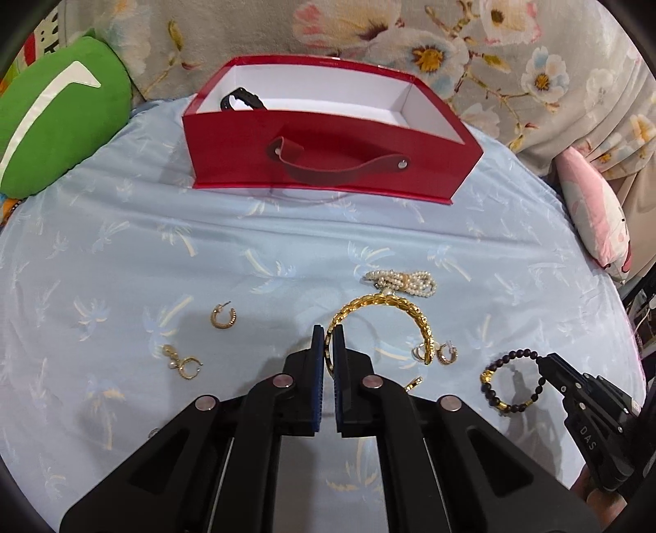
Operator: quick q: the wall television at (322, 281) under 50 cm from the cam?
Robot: can't see any wall television
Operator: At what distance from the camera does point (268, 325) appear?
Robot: 17.0 cm
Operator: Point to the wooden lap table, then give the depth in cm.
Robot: no wooden lap table visible
